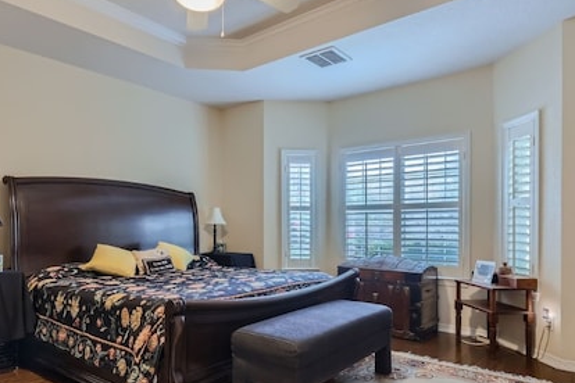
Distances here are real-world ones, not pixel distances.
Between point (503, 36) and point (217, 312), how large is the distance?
138 inches

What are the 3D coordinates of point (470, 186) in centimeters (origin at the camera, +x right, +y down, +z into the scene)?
(203, -4, 471)

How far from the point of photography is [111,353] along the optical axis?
2636mm

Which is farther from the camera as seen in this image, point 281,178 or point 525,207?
point 281,178

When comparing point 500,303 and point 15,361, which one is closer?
point 15,361

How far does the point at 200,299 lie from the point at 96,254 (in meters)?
1.87

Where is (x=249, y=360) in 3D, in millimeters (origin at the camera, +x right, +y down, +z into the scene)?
(-233, 1026, 2449)

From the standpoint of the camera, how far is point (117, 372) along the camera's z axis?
2578mm

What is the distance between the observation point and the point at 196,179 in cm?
588

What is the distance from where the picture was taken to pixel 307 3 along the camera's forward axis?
3.88 meters

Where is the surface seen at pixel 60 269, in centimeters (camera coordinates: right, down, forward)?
(-215, 75, 383)

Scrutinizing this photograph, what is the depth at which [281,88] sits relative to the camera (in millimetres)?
5240

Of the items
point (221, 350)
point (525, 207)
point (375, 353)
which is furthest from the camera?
point (525, 207)

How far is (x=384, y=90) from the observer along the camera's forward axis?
5.38 m

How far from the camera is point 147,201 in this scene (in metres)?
4.99

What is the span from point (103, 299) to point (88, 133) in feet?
8.19

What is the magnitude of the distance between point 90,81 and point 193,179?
1.81 m

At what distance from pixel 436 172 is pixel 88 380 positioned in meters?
4.10

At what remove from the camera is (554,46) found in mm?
3703

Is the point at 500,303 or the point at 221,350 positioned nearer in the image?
the point at 221,350

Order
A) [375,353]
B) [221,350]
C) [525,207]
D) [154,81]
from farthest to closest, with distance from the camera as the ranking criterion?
[154,81]
[525,207]
[375,353]
[221,350]

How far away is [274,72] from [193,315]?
3.07 metres

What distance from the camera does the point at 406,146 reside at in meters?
5.18
